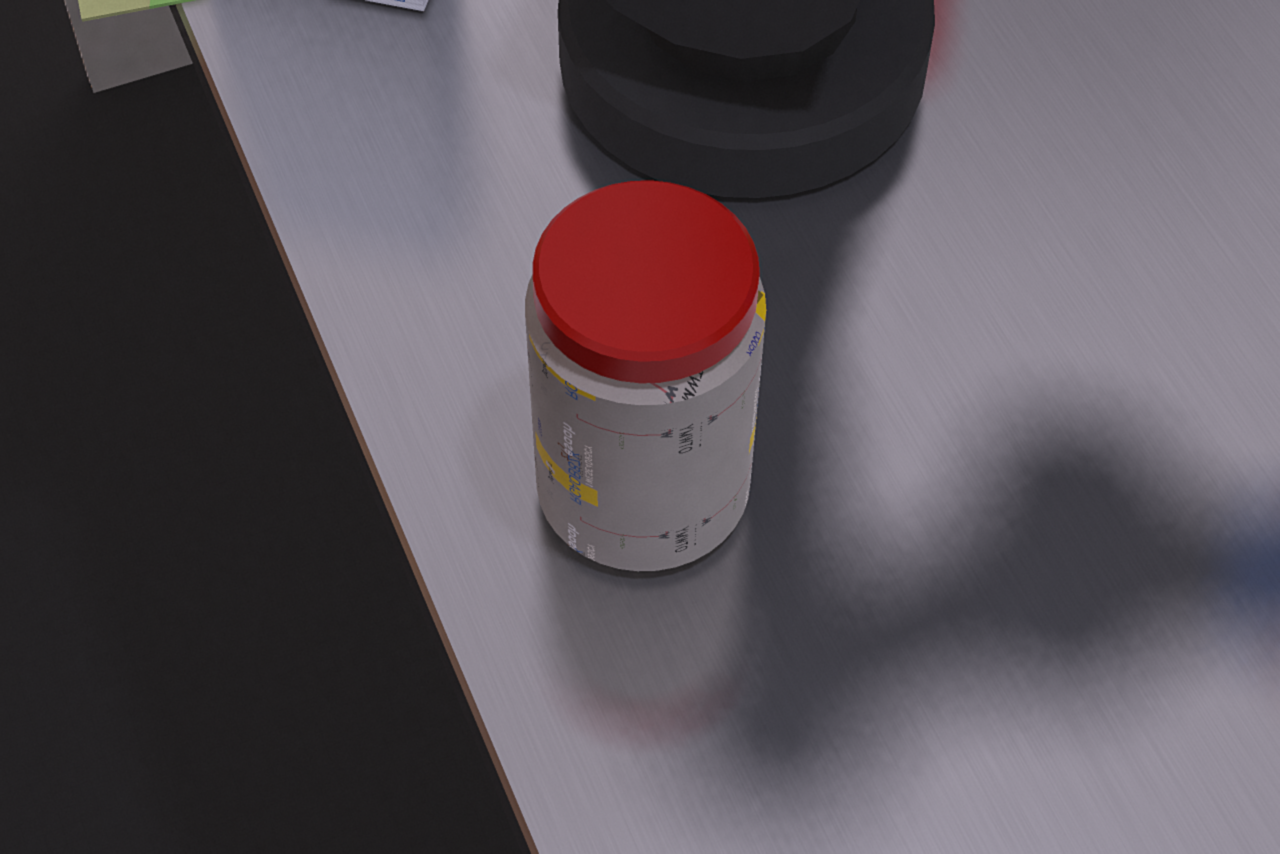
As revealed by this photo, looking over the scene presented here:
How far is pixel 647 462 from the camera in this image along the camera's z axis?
64.6cm

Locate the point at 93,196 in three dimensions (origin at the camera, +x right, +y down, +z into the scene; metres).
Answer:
(-0.441, -0.186, 1.724)

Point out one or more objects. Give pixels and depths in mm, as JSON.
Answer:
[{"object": "jar", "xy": [644, 372], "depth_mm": 611}]

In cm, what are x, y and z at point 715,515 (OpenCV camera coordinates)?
(2.4, 2.9, 68.9)

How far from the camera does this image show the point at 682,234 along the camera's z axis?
2.065 feet

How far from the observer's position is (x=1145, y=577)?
70.9 cm

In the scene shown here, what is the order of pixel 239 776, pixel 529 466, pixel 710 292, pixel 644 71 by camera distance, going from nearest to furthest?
pixel 710 292
pixel 529 466
pixel 644 71
pixel 239 776

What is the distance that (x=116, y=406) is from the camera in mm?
1612

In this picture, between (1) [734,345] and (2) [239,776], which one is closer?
(1) [734,345]

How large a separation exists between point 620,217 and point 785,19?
13.0 centimetres

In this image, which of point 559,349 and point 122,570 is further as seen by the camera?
point 122,570

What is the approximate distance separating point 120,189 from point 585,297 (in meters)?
1.19

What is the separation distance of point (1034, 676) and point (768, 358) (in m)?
0.15

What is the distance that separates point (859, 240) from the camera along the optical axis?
786 millimetres

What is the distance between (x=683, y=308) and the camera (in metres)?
0.61

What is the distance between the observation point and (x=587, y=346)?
609mm

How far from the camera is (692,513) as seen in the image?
2.225 feet

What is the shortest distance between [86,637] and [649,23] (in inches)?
35.56
